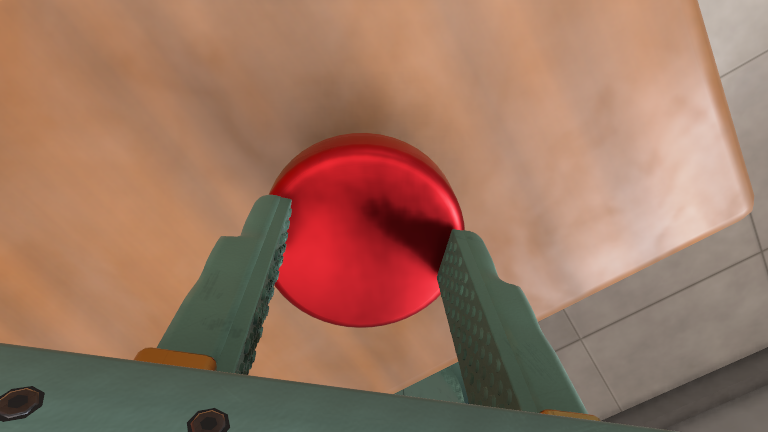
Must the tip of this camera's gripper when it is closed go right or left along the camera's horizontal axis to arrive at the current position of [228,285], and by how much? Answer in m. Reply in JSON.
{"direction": "left", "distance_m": 0.028}

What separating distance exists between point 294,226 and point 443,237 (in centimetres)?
4.9

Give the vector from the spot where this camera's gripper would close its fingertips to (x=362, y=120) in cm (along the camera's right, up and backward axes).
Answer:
(-0.4, 4.9, -4.8)

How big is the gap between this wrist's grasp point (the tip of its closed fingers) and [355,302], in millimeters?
25

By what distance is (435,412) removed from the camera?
64 mm

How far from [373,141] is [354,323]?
66mm

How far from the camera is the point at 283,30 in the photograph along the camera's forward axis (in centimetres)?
18.4

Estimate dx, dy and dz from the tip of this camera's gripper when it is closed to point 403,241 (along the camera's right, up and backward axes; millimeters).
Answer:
(12, -1, -1)

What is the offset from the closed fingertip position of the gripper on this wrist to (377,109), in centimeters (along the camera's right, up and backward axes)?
(0.3, 5.4, -4.7)

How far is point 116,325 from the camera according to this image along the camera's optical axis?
0.241 m

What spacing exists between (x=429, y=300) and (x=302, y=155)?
67mm

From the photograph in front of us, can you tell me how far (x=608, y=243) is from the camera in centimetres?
23.4

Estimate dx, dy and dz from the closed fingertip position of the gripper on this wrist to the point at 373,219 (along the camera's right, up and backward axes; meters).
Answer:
(0.002, 0.007, 0.003)

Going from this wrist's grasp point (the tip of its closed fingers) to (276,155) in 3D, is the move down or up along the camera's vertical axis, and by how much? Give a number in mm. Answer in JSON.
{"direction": "up", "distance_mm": 35}

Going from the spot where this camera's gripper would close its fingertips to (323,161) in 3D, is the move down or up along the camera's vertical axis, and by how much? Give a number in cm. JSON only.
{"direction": "up", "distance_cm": 2.4}

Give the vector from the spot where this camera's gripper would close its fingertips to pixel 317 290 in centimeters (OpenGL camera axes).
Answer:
(-1.8, -1.8, -0.8)

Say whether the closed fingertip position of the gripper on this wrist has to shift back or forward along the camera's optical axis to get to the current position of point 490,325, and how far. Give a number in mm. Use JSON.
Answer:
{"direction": "back", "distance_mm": 45}

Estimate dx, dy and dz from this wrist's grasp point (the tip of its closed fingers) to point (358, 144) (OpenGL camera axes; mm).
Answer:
(-2, 30, 10)

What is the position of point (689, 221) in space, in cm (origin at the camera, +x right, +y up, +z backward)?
(15.2, -0.3, -23.1)

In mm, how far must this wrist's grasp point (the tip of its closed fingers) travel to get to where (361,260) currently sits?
8
